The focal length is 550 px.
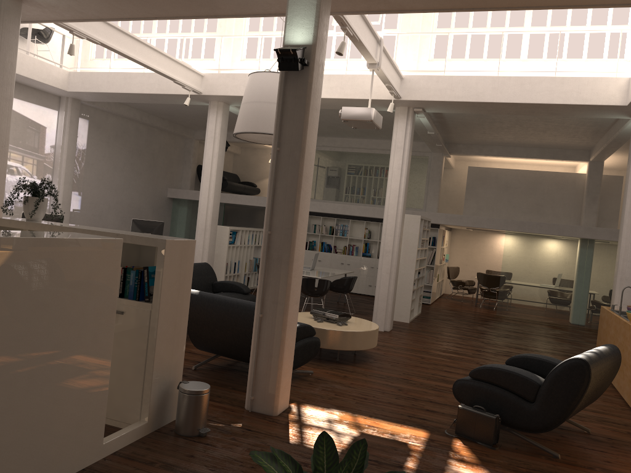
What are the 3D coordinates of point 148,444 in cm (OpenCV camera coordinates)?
(-155, 194, 509)

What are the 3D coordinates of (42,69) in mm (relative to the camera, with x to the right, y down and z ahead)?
(-6726, -4102, 13448)

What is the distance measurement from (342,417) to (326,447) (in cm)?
303

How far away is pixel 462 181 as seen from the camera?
2169 centimetres

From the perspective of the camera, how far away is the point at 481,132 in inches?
614

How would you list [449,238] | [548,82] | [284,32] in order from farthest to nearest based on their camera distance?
[449,238] > [548,82] > [284,32]

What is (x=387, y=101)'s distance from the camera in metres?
11.7

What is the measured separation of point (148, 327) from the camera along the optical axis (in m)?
5.31

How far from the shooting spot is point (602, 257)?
16.0 m

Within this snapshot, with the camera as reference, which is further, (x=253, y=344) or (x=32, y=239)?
(x=253, y=344)

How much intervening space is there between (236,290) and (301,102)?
6.18 metres

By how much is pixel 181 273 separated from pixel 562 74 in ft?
31.2

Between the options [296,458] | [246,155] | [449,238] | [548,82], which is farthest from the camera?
[246,155]

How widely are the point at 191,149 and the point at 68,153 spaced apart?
250 inches

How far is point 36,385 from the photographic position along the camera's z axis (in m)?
3.95

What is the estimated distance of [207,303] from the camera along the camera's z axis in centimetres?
727

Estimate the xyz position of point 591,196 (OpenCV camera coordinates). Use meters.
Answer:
(8.38, -1.21, 16.61)

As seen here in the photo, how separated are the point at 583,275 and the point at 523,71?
24.3 feet

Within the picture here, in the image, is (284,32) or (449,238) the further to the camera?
(449,238)

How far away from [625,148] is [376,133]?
7.25 metres

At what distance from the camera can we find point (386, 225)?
1221cm

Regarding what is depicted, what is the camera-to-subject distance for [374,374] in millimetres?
8454

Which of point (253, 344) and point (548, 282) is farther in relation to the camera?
point (548, 282)
